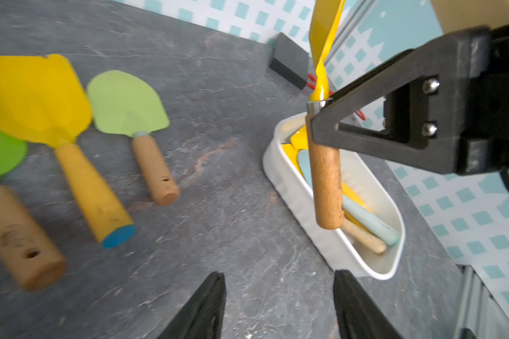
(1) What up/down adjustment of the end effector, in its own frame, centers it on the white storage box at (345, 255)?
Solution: 121 mm down
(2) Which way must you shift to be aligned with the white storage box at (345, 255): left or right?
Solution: Right
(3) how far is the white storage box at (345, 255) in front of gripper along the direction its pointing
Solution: 120 mm
